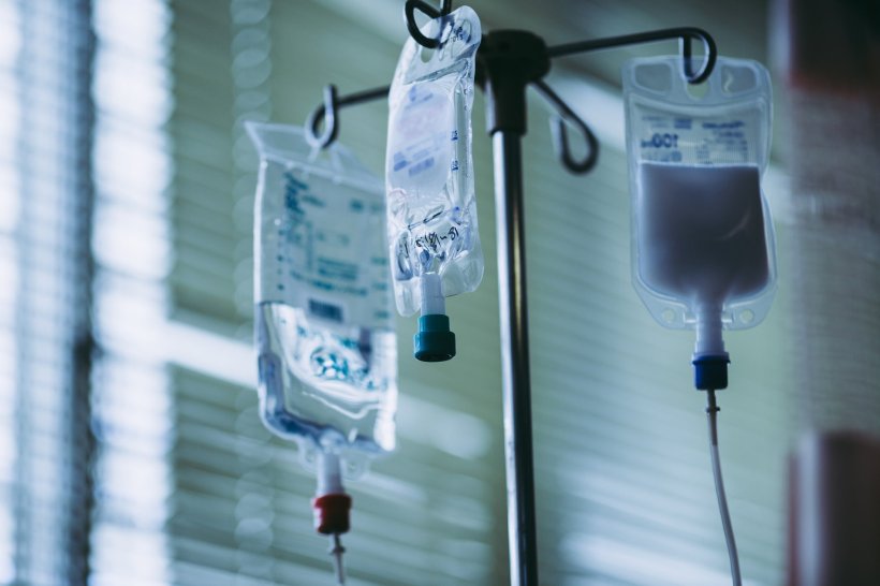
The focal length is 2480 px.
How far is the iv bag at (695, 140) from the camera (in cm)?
137.9
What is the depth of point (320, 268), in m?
1.460
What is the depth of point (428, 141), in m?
1.334
